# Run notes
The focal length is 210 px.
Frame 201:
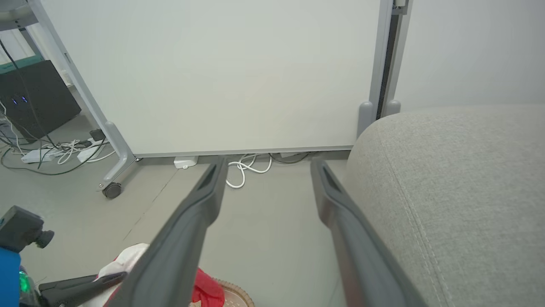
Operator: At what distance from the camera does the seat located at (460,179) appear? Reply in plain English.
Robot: Measured from the camera, the seat located at (460,179) is 0.206 m away.
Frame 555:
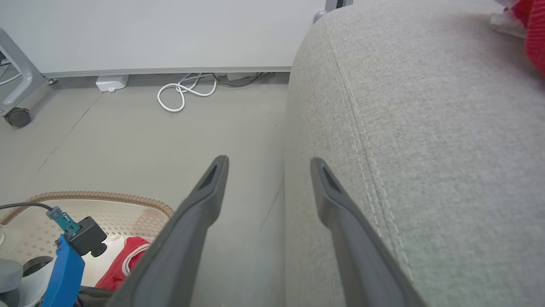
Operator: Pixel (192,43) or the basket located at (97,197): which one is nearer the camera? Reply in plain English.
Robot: Comparing pixel (192,43) with the basket located at (97,197), the nearer to the camera is the basket located at (97,197).
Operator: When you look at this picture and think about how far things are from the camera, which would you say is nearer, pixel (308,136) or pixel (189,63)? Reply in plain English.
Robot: Of pixel (308,136) and pixel (189,63), nearest the camera position is pixel (308,136).
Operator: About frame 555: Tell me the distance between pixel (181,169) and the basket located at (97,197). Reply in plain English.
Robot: The direct distance between pixel (181,169) and the basket located at (97,197) works out to 0.223 m.
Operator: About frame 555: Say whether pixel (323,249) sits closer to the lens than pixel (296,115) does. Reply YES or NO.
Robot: YES
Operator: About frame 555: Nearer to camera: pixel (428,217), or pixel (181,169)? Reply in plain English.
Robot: Of pixel (428,217) and pixel (181,169), nearest the camera position is pixel (428,217).
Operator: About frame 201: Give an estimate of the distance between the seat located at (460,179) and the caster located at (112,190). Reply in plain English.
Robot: A straight line from the seat located at (460,179) to the caster located at (112,190) would be 1.007 m long.
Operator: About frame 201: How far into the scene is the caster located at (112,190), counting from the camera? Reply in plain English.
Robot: Looking through the camera, the caster located at (112,190) is about 0.793 m away.
